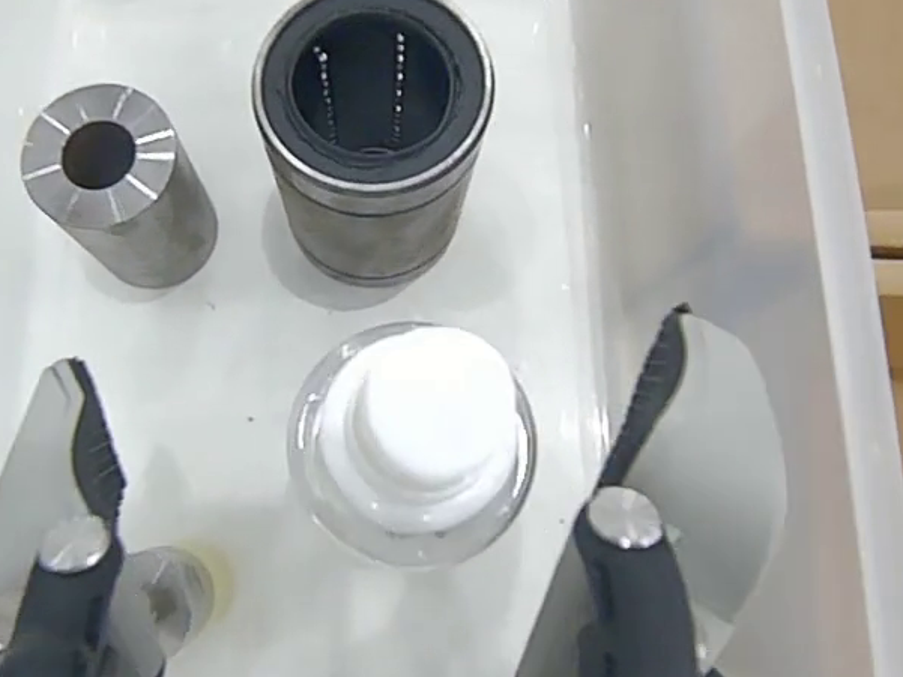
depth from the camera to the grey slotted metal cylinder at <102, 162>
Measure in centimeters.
17.8 cm
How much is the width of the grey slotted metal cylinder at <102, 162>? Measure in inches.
1.4 in
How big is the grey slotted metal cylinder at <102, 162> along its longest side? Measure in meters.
0.057 m
